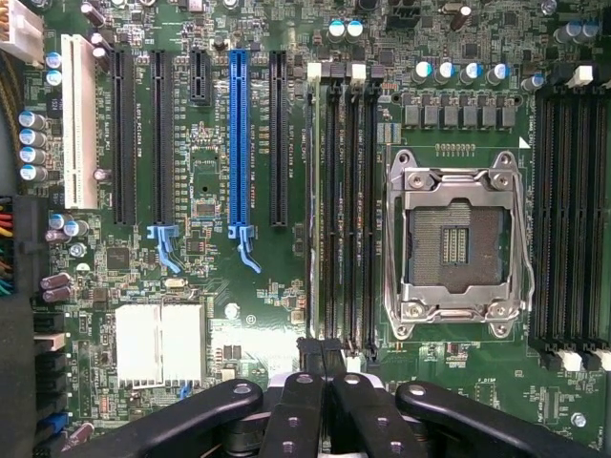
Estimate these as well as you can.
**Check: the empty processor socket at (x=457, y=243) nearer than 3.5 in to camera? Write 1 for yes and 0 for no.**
0

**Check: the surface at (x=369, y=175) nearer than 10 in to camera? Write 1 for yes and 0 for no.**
1

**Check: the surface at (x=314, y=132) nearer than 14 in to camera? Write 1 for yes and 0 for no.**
1

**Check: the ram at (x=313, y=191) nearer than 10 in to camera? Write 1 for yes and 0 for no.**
1

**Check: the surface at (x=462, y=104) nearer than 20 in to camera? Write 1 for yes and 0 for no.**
1

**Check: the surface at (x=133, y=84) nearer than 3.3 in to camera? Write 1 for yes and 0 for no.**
0

